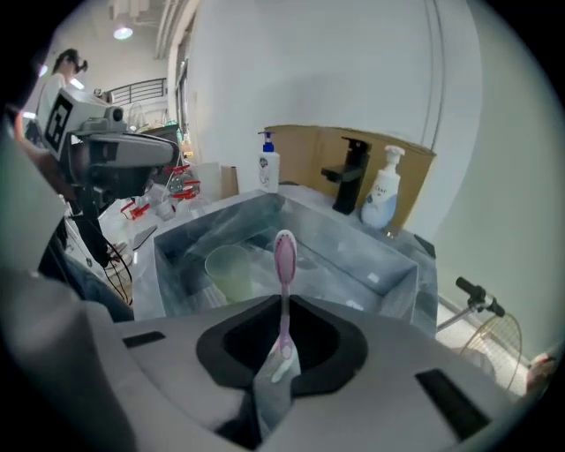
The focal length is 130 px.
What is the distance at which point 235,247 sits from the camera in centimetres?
24.4

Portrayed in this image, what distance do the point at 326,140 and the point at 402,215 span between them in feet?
0.990

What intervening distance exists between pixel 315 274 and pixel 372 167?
313 millimetres

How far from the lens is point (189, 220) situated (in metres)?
0.265

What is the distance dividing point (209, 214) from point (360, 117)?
0.477 meters

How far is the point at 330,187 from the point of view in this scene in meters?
0.405

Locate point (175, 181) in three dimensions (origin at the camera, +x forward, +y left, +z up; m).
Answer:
(0.806, 0.826, 0.354)

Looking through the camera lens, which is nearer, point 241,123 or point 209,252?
point 209,252

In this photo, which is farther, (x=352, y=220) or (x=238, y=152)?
(x=238, y=152)

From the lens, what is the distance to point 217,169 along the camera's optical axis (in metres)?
0.976

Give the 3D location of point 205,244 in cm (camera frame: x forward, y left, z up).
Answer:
(31.5, 20.7, -4.1)

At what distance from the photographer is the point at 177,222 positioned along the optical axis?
0.844ft

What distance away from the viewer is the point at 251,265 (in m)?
0.336

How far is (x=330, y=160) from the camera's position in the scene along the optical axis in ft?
1.208

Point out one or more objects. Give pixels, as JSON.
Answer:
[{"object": "cup", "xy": [229, 268]}, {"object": "toothbrush", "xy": [284, 252]}]

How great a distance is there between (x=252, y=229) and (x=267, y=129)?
44.8cm

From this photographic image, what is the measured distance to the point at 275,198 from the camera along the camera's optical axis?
40.6cm

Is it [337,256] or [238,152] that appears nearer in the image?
[337,256]
